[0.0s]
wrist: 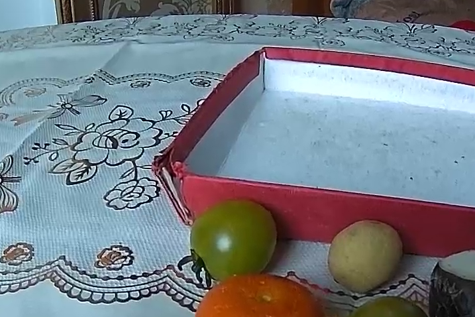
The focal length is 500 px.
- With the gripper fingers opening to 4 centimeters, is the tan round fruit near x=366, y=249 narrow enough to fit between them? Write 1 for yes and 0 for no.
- 1
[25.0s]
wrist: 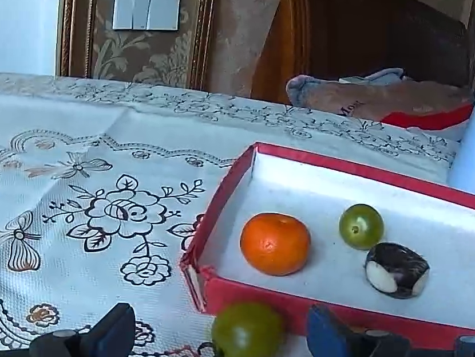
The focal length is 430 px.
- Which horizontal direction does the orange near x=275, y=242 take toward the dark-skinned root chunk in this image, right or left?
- Right
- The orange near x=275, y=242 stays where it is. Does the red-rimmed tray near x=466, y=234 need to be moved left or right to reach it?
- Left
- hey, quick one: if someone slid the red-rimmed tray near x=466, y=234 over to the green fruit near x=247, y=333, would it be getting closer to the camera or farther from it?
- Closer
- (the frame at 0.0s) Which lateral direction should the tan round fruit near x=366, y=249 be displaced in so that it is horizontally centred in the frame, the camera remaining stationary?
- Left
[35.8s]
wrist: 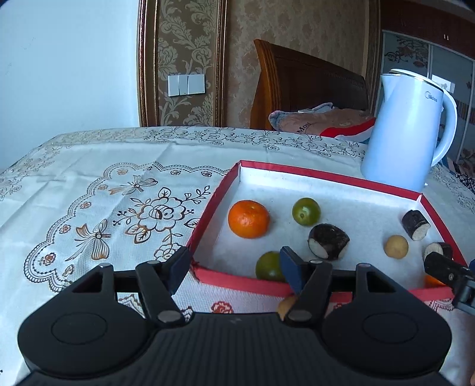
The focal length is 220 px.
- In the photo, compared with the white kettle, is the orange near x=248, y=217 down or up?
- Down
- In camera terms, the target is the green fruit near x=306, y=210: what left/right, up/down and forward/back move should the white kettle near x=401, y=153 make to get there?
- 21.4 centimeters to the left, 9.3 centimeters down and 6.7 centimeters back
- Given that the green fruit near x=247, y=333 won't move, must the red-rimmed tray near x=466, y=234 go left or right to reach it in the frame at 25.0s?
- Left
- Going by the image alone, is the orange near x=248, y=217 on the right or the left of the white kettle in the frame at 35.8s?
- Left
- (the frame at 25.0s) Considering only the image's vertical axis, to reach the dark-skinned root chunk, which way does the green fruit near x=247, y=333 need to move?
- Up
